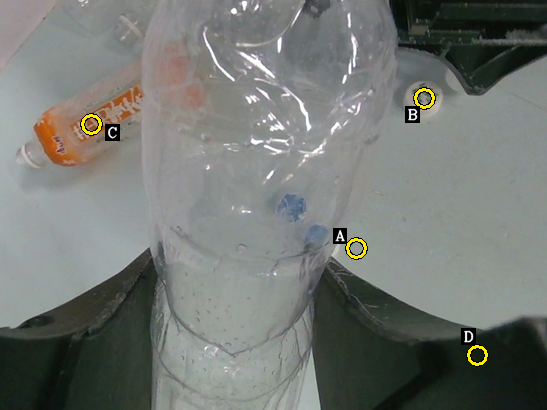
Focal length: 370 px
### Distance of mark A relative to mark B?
13.9 cm.

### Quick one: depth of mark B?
31.8 cm.

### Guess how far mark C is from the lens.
35.0 cm.

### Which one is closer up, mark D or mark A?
Mark D.

